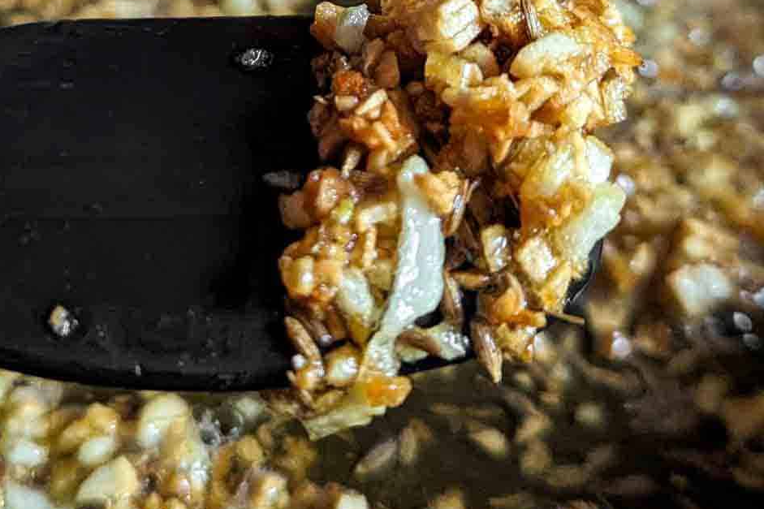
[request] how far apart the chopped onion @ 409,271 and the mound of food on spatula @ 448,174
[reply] 1.2 cm
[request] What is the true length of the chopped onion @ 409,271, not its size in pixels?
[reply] 2.5 cm
